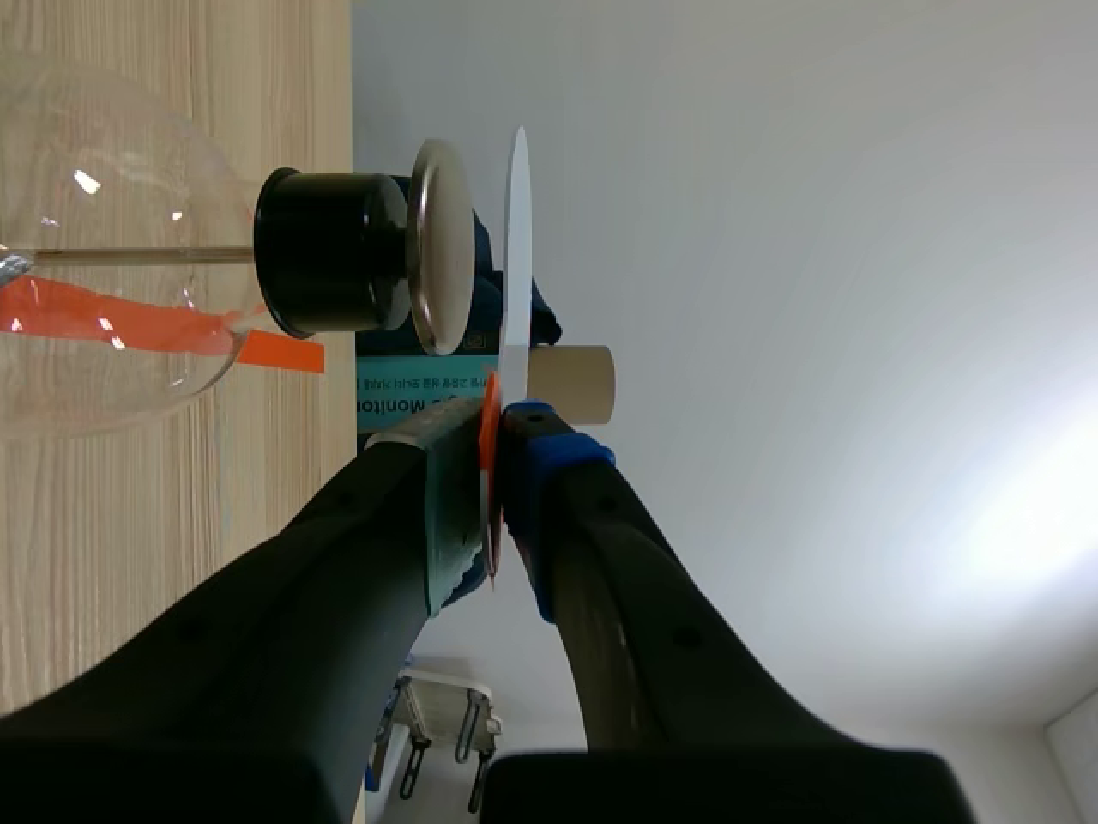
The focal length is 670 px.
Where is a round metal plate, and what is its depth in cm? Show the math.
Location: (433, 248)
Endpoints: (440, 141), (440, 354)
Size in pixels = 354 - 141 = 213 px
True size: about 4.7 cm
Depth = focal length * true size / size in pixels = 670 * 4.7 / 213 = 14.8 cm
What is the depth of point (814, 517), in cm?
151.8
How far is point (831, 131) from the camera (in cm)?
95.7
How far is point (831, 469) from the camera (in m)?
1.40
